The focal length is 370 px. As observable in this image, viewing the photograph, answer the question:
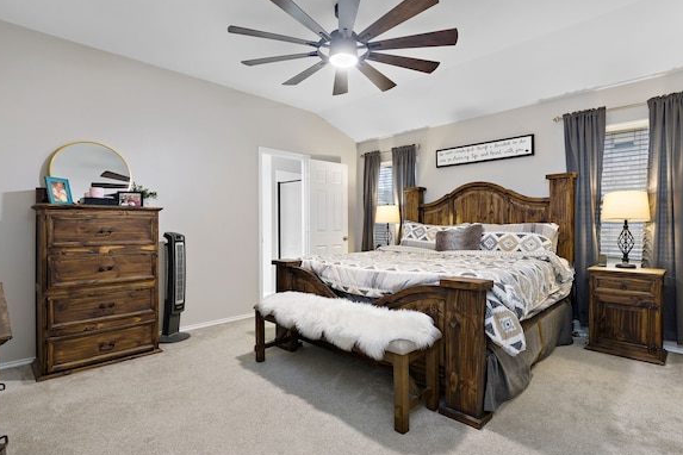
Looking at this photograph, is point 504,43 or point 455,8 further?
point 504,43

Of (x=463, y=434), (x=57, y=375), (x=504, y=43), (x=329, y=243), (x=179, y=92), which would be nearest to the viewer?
(x=463, y=434)

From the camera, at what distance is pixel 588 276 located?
3.58 meters

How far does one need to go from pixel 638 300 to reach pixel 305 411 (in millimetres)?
2823

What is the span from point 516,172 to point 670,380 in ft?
7.90

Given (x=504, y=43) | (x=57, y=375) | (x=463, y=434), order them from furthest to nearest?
(x=504, y=43), (x=57, y=375), (x=463, y=434)

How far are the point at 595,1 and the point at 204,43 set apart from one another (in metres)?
3.21

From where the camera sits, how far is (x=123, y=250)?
3181mm

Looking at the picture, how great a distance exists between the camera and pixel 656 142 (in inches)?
126

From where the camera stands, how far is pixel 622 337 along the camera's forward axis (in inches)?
122

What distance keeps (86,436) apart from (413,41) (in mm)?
3018

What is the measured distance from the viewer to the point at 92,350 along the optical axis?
3017 mm

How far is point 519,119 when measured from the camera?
421 centimetres

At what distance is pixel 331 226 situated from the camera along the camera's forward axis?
5.48 meters

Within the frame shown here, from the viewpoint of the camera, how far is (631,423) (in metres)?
2.03

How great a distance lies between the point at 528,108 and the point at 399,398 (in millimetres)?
3594

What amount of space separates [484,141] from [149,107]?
379 cm

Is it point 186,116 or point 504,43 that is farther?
point 186,116

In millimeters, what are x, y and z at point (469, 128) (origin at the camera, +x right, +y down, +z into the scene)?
(1622, -1262, 4666)

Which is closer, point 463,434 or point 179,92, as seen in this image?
point 463,434

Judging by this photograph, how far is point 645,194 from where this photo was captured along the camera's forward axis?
3.06m

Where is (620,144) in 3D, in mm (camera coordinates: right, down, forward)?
(2736, -811, 3565)

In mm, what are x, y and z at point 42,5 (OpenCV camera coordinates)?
(-2272, -1690, 2883)
